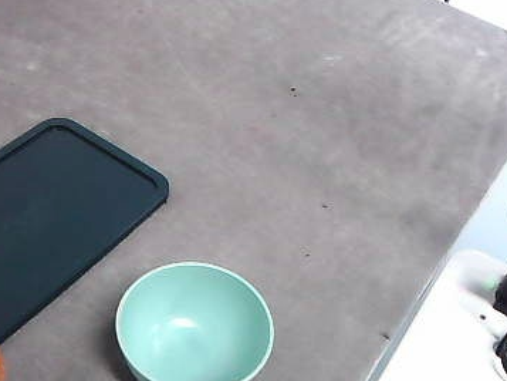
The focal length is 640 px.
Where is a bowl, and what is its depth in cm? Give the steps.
Position in the image: (195, 323)
Endpoints: (124, 355), (267, 307)
Size in pixels = √((267 − 124)² + (355 − 307)²) = 151 px
Physical size ≈ 11.9 cm
Distance from the camera = focal length × physical size ÷ size in pixels = 640 × 11.9 ÷ 151 = 50.4 cm
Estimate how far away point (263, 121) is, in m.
0.744
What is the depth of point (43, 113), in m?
0.701
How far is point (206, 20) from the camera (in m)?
0.864
